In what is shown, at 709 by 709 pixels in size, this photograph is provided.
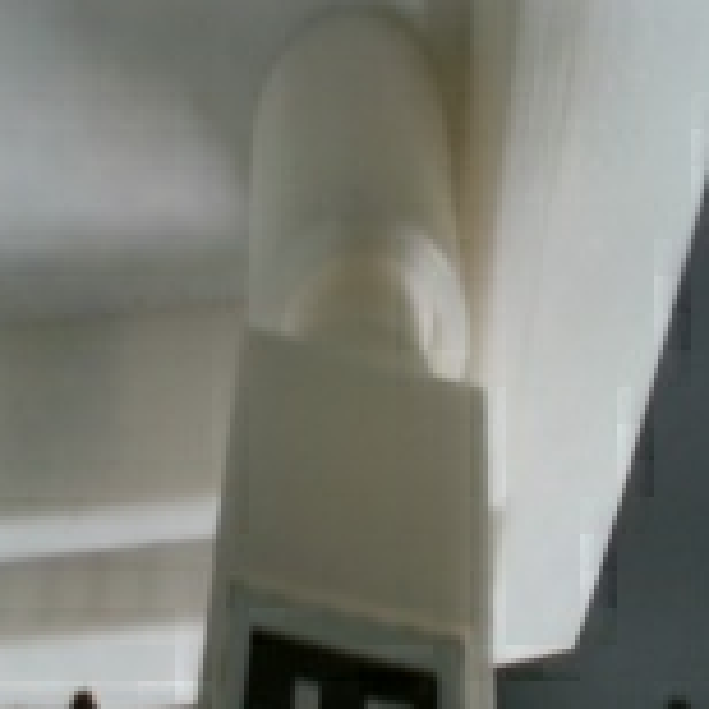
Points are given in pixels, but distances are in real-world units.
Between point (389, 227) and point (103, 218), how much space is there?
5.9 cm

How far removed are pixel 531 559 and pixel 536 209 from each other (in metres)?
0.053

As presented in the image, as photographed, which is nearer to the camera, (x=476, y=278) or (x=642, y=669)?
(x=476, y=278)

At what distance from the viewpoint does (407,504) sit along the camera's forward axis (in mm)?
85

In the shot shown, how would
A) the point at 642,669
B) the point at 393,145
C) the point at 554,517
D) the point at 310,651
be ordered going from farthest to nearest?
the point at 642,669 → the point at 554,517 → the point at 393,145 → the point at 310,651

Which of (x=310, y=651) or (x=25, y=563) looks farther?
(x=25, y=563)

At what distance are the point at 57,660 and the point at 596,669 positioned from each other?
0.156 m

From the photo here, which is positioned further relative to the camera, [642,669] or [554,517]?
[642,669]

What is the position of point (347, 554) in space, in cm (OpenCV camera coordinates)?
(-0.1, 1.3, 8.2)

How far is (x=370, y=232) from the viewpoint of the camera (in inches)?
3.95

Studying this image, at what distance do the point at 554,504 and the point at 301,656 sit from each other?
2.69 inches

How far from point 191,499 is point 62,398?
1.13 inches

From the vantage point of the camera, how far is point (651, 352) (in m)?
0.114

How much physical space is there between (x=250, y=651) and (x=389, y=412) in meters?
0.024

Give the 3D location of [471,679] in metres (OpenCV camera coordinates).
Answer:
(0.013, 0.020, 0.080)

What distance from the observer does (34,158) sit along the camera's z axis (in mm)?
125

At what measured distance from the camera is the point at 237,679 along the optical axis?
0.251 feet

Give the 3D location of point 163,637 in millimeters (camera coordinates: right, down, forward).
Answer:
(-39, 32, 145)

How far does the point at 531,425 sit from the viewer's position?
0.122 meters

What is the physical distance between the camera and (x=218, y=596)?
0.080 m

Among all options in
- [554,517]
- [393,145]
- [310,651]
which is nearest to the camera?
[310,651]

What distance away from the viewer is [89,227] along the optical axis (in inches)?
5.22

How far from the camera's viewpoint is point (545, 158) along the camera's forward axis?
9.6 cm
